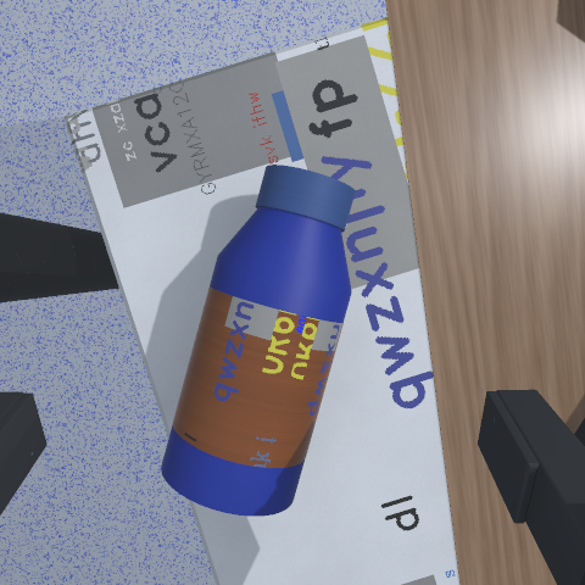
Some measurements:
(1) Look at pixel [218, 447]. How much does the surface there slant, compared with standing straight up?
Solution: 77 degrees
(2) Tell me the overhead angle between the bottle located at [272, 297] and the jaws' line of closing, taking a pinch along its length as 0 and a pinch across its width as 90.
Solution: 74 degrees
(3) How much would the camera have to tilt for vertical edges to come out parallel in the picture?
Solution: 87 degrees
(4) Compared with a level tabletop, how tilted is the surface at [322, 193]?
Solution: 17 degrees
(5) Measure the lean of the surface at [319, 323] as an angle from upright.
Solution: 53 degrees
